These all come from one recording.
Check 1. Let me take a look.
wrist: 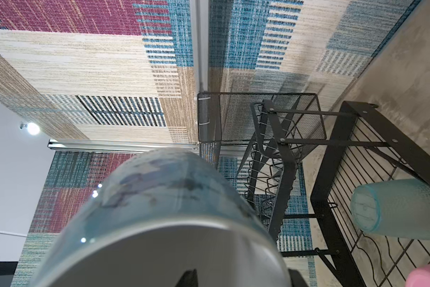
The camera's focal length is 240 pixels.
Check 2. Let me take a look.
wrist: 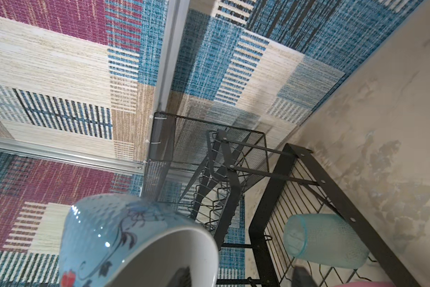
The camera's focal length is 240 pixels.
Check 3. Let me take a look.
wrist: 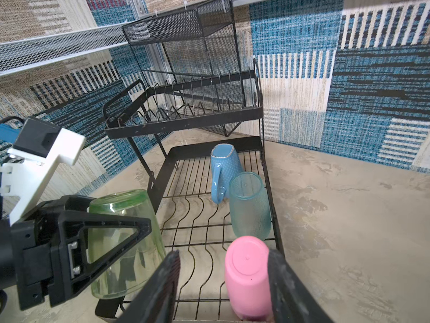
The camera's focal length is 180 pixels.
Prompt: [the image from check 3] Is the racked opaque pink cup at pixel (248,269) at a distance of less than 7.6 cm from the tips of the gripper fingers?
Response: No.

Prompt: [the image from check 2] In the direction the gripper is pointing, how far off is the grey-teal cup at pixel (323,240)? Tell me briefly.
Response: Approximately 19.7 cm.

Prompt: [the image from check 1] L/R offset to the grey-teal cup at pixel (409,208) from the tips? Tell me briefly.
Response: It's 21.0 cm to the right.

